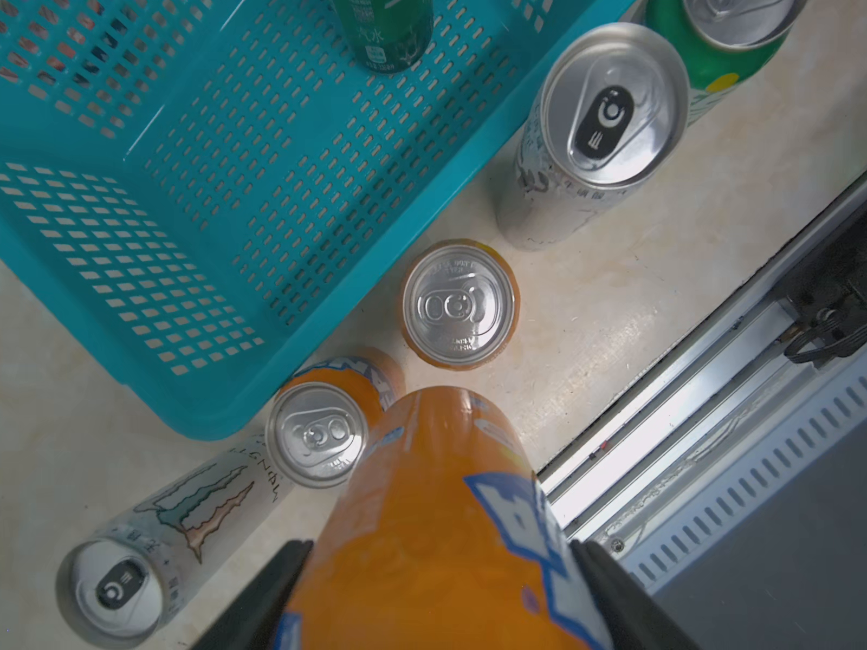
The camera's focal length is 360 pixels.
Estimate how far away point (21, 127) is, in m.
0.232
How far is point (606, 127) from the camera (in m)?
0.135
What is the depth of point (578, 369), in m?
0.286
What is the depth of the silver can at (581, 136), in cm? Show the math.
Real size ≈ 4.9 cm
Opposite edges: (536, 100), (641, 183)
Apparent size = √((641 − 536)² + (183 − 100)²) = 134 px
Distance = focal length × real size / apparent size = 360 × 4.9 / 134 = 13.2 cm
